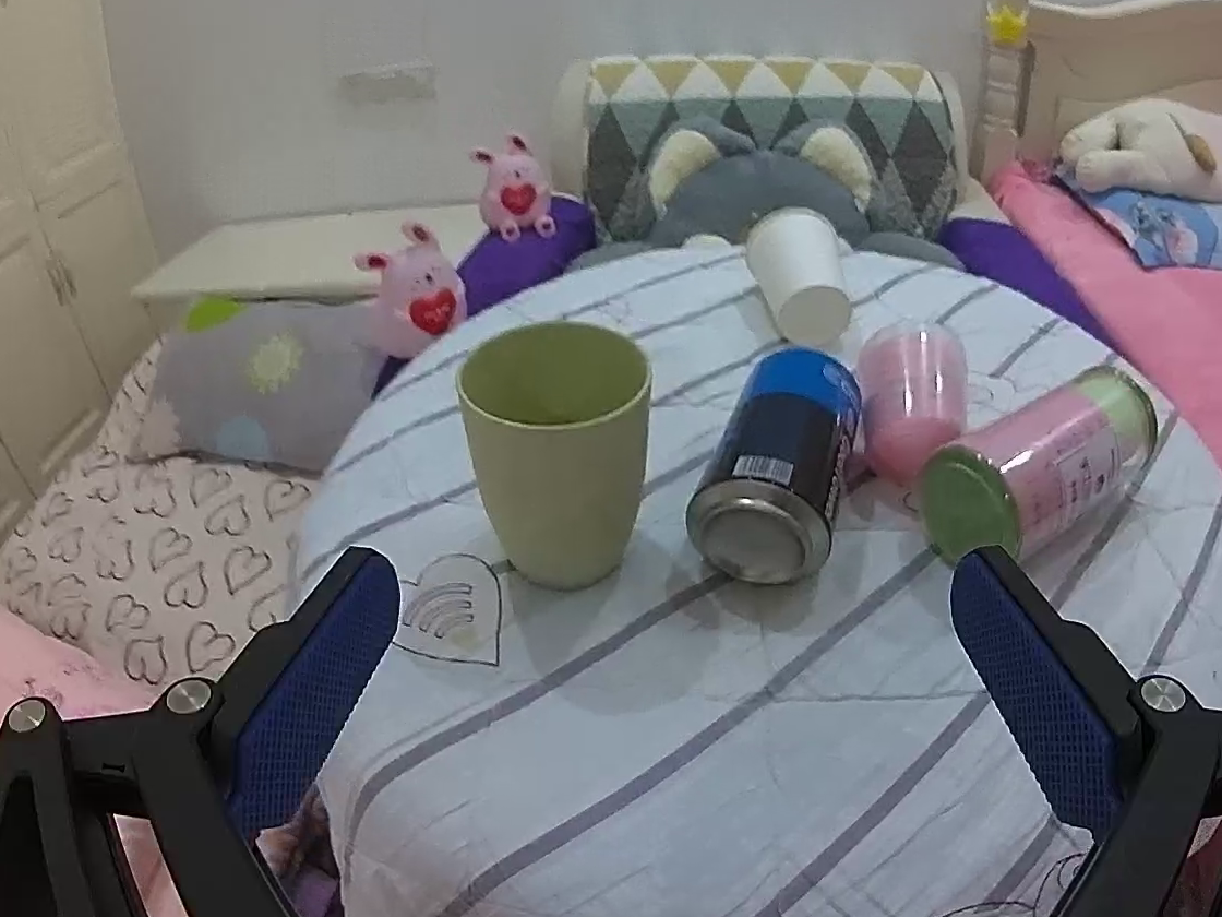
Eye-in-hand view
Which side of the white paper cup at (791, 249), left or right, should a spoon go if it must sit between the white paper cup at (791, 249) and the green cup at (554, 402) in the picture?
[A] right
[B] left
B
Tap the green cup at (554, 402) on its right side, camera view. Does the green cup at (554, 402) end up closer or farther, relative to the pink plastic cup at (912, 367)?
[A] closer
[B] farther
B
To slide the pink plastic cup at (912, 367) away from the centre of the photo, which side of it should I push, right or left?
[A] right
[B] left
B
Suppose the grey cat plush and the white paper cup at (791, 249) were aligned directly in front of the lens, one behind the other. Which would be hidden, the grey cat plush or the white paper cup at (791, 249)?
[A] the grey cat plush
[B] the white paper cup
A
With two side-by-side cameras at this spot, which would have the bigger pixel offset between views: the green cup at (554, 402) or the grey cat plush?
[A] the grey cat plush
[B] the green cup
B
